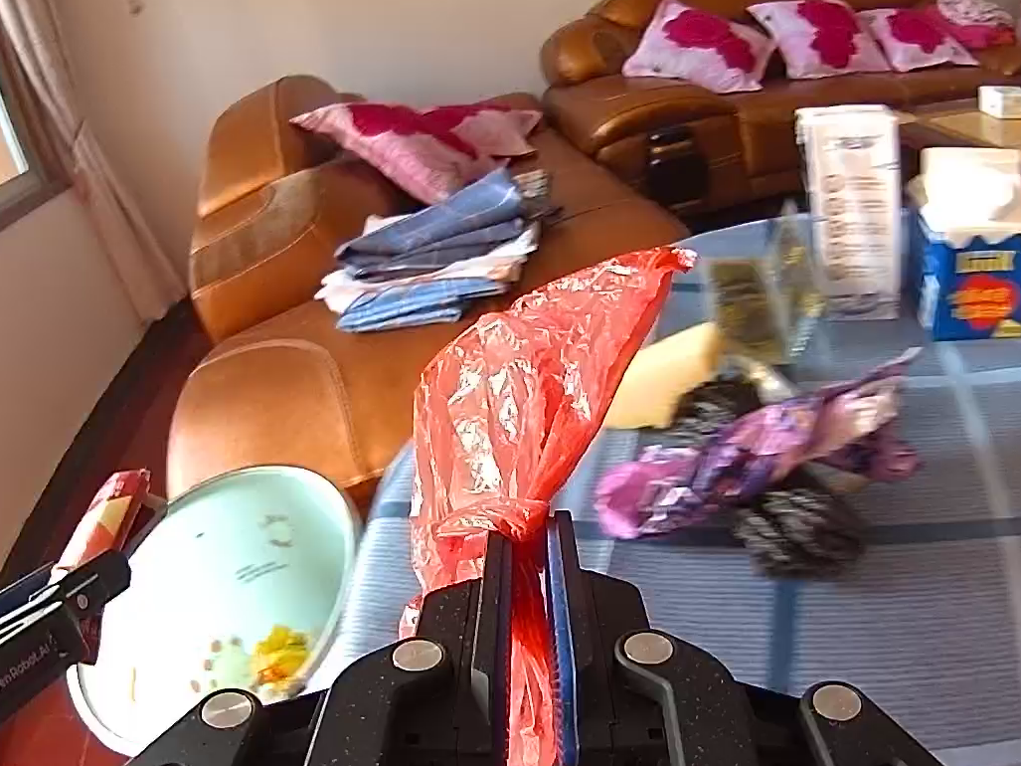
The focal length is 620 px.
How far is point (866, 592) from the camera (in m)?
0.206
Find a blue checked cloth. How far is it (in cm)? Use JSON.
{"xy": [429, 300], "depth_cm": 95.5}
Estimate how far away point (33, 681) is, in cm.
12.3
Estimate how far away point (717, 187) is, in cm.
179.4
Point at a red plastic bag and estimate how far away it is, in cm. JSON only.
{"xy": [513, 404], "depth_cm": 13.8}
